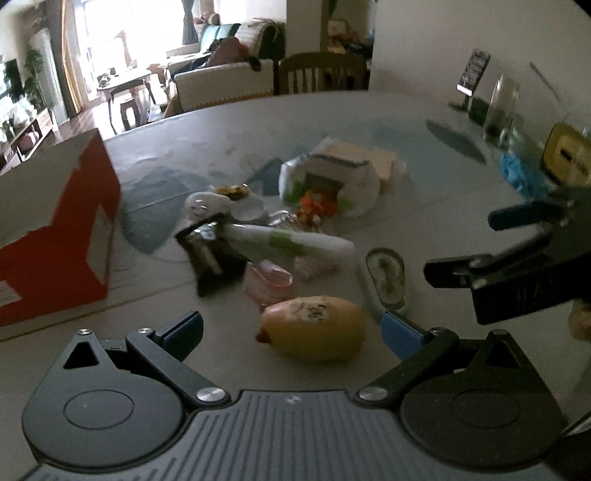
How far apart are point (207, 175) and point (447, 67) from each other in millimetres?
902

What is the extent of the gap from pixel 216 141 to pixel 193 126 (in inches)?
3.61

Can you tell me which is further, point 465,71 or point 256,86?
point 256,86

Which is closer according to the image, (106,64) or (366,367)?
(366,367)

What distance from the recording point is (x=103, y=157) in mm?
294

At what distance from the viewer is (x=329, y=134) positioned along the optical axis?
1.614 feet

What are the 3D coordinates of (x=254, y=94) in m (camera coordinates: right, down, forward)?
(-0.310, -1.056, 1.738)

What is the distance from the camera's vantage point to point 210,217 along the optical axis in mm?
289

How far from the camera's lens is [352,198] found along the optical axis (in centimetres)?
31.3

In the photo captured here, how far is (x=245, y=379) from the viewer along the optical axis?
0.204m

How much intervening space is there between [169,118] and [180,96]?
1.372 meters

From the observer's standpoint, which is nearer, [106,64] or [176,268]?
[176,268]

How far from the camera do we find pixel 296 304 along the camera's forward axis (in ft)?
0.644

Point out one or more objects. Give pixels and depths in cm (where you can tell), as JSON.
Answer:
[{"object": "bench", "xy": [425, 192]}, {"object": "yellow egg-shaped toy", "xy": [314, 328], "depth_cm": 18.7}]

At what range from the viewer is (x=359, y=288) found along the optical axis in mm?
267

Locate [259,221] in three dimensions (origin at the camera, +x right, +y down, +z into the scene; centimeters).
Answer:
(-4.4, -2.4, 30.9)

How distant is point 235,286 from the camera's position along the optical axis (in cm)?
26.3

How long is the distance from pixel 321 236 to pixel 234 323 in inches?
4.42
